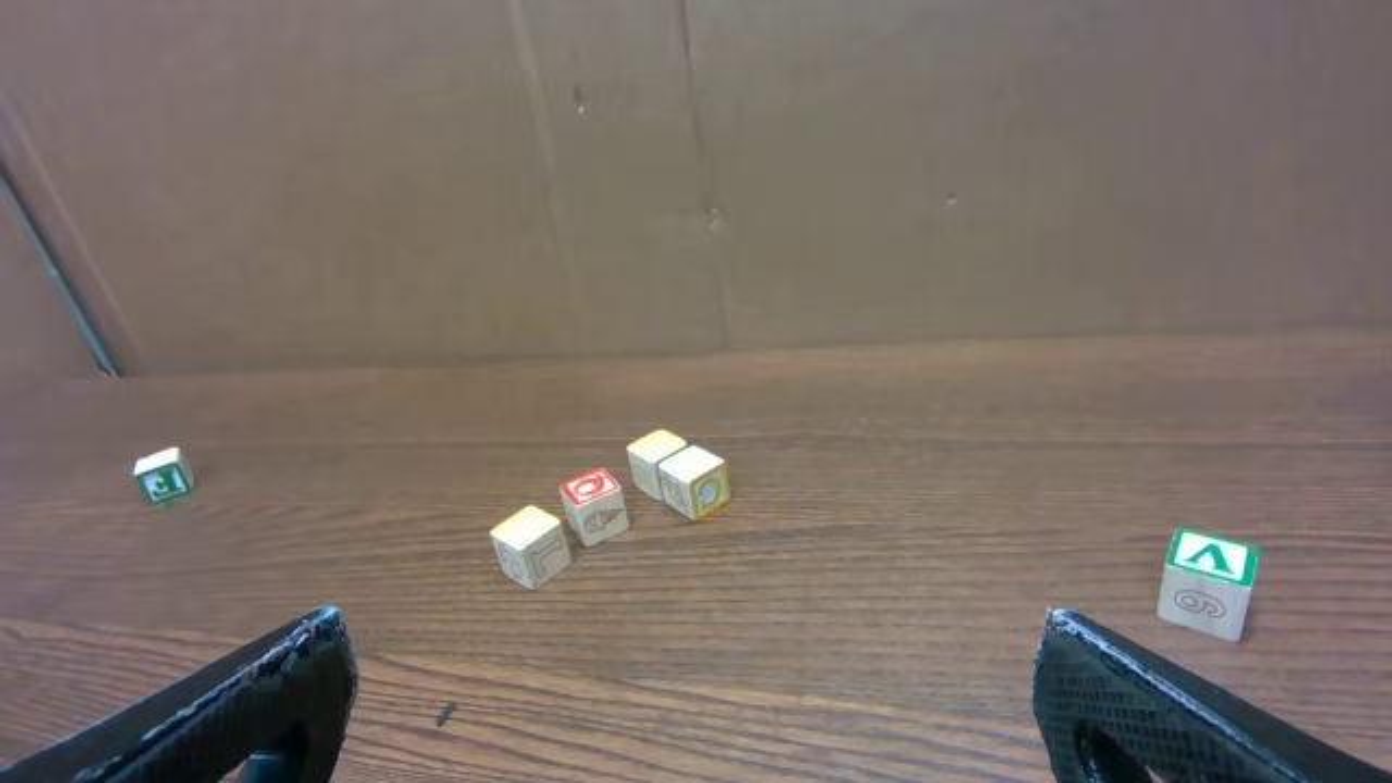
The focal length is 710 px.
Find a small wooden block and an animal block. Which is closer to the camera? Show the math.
Small wooden block: at (1210, 564), depth ≈ 29.5 cm
Animal block: at (692, 470), depth ≈ 42.5 cm
Comparison: 29.5 < 42.5
Answer: small wooden block
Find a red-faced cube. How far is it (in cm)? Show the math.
Position in the image: (592, 492)
Opposite edges: (582, 474), (608, 539)
Apparent size = √((608 − 582)² + (539 − 474)²) = 70 px
Physical size ≈ 4.2 cm
Depth = focal length × physical size / apparent size = 710 × 4.2 / 70 = 42.6 cm
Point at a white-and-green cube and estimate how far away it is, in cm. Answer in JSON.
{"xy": [162, 468], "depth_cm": 54.5}
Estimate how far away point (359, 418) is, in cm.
64.6
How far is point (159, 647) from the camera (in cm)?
39.9
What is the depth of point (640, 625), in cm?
35.7
